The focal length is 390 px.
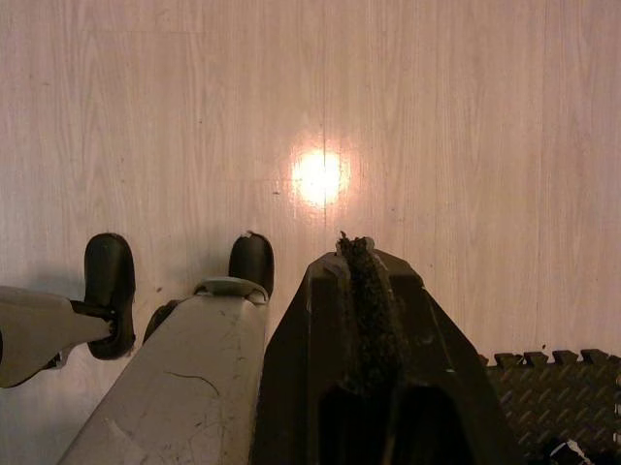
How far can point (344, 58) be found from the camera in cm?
62.0

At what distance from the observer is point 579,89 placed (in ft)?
2.12

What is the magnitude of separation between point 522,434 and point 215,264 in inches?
20.99

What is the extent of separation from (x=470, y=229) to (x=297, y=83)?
35.8cm

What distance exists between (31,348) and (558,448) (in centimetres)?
70.7

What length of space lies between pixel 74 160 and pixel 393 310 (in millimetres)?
648

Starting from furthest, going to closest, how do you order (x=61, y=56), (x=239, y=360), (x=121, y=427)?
(x=61, y=56) > (x=239, y=360) > (x=121, y=427)

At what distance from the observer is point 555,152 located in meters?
0.65

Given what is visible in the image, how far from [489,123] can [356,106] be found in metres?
0.22

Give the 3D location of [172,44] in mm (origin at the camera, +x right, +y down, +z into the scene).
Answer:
(-207, -276, 601)

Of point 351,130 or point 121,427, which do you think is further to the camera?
point 351,130

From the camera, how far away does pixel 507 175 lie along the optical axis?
644 mm

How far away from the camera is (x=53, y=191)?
23.32 inches

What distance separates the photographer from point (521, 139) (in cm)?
64.4

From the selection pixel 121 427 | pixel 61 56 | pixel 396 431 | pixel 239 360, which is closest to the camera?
pixel 396 431

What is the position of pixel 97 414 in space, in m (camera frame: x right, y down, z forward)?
(-0.069, 0.061, 0.130)

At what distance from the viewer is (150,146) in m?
0.60

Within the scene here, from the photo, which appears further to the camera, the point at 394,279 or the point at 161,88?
the point at 161,88

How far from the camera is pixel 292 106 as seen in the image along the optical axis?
0.62 meters

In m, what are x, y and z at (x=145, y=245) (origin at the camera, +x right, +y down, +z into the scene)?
(-0.248, 0.028, 0.601)

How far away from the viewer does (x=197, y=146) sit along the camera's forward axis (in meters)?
0.60

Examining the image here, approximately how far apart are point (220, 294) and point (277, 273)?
0.32m

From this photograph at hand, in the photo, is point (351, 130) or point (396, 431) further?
point (351, 130)
